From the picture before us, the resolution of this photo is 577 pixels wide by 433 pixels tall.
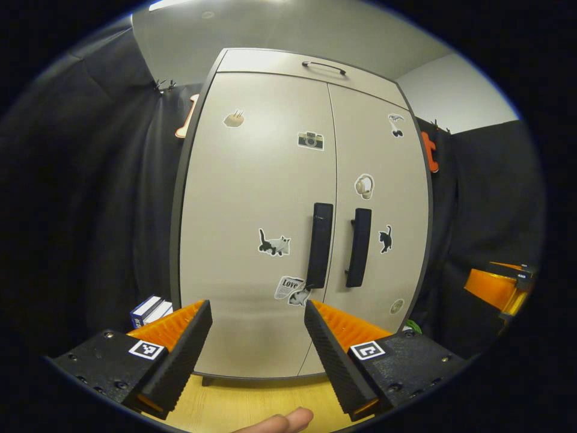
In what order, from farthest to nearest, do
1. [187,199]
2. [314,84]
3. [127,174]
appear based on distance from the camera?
1. [127,174]
2. [314,84]
3. [187,199]

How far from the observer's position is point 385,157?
1.124 feet

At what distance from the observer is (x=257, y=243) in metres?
0.285

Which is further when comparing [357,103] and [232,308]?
[357,103]

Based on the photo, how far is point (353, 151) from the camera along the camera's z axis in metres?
0.327

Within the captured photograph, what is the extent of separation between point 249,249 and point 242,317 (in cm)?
13.7

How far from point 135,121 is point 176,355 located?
87.5 centimetres

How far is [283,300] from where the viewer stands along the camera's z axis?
29.1 centimetres

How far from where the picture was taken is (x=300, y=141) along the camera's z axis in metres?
0.307

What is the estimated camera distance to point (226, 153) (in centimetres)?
28.0

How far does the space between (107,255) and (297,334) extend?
0.662m

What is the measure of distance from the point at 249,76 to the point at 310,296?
19.60 inches

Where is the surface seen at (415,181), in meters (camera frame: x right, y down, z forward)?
(0.287, -0.086, 0.357)

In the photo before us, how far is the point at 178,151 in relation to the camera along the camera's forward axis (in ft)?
2.115

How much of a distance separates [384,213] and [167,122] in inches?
35.19

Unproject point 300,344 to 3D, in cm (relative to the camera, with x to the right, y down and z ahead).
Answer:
(3.5, 28.2, 29.7)

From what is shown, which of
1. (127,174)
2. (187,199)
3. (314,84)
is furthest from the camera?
(127,174)

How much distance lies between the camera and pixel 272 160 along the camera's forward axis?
29.5 cm

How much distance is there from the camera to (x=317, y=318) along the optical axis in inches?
4.67

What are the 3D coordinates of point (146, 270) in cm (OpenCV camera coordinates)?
(-56.7, 25.6, 59.8)

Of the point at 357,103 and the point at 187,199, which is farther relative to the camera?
the point at 357,103

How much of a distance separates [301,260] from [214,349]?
259mm

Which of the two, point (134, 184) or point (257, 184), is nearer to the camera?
point (257, 184)
